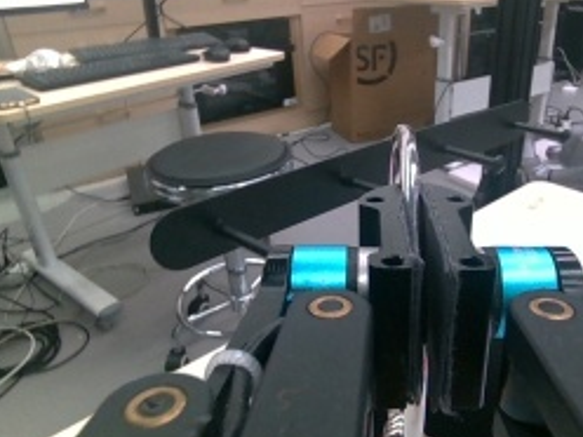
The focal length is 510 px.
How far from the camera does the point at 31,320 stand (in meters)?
1.579

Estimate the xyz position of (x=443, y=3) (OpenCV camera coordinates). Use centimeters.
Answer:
(58.5, -83.0, 190.9)

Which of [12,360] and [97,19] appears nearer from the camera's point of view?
[12,360]

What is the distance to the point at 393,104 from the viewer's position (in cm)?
262.5

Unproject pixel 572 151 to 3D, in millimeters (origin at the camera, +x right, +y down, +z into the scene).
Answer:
(1089, -262, 1847)

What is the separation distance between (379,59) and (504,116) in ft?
7.667

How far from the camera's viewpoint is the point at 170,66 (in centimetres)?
146.8

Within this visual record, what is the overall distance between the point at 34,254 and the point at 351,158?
1.762m

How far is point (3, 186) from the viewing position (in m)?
2.437

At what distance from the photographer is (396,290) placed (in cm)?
8.3

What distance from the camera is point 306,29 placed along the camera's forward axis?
2.703 meters

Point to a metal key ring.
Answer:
[405, 175]

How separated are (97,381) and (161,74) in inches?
31.48

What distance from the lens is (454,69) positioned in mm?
2129

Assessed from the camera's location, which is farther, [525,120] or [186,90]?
[186,90]

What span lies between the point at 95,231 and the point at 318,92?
4.624 feet

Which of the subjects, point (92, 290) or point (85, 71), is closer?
point (85, 71)

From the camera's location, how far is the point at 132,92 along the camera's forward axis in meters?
1.310
